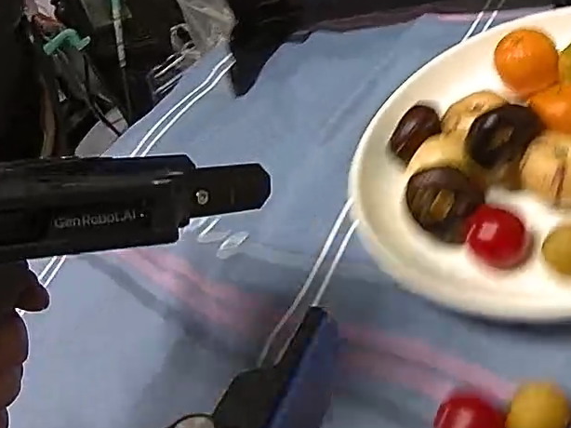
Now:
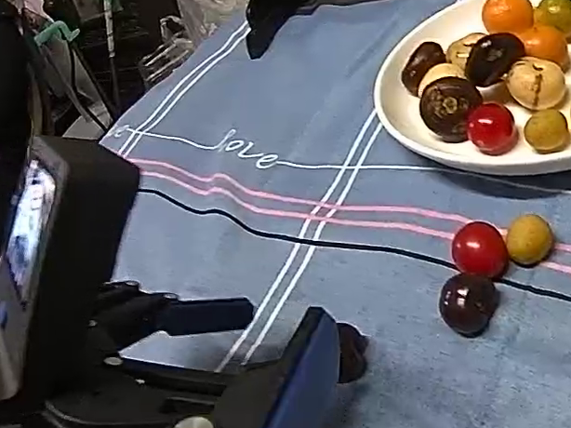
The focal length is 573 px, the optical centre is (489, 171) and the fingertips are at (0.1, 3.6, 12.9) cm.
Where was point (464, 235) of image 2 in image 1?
[450, 409]
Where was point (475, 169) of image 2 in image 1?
[472, 304]
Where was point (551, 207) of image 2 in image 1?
out of view
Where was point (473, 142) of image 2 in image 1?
[472, 259]
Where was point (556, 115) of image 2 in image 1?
out of view
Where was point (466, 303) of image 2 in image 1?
out of view
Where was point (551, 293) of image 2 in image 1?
out of view
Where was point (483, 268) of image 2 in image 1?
out of view
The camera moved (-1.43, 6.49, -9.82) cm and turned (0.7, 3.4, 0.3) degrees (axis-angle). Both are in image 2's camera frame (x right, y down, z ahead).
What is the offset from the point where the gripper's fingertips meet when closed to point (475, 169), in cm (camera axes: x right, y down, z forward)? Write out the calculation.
Match in image 1: (472, 304)
Lens distortion: small
With the camera's turn undone = (472, 304) rotated by (-0.7, -3.4, -0.3) degrees = (438, 312)
Parallax in y = 312 - 169 = 143 px
Pixels from centre = 312 - 171 = 141 px
Depth = (focal length * move down - pixels from centre * move ahead) / parallax = (573 * 6.49 - 141 * (-9.82)) / 143 = (3718.77 - (-1384.62)) / 143 = 5103.39 / 143 = 35.7 cm
Right of the camera = (x - centre x) * depth / focal length = (475 - 489) * 35.7 / 573 = -0.9 cm
Down from the camera = (y - centre y) * depth / focal length = (169 - 171) * 35.7 / 573 = -0.1 cm
From the fingertips = (right, down, depth) - fingertips = (-0.9, -0.1, 35.7) - (0.1, 3.6, 12.9) = (-1.0, -3.7, 22.8) cm
Would the fingertips close on that exact spot? no
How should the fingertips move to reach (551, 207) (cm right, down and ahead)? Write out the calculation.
Match in image 1: out of view, so can't triangulate
Estimated depth ≈ 34.3 cm
Right of the camera = (x - centre x) * depth / focal length = (551 - 489) * 34.3 / 573 = 3.7 cm
Down from the camera = (y - centre y) * depth / focal length = (207 - 171) * 34.3 / 573 = 2.2 cm
From the fingertips = (right, down, depth) - fingertips = (3.7, 2.2, 34.3) - (0.1, 3.6, 12.9) = (3.6, -1.4, 21.4) cm
Would the fingertips close on that exact spot? no
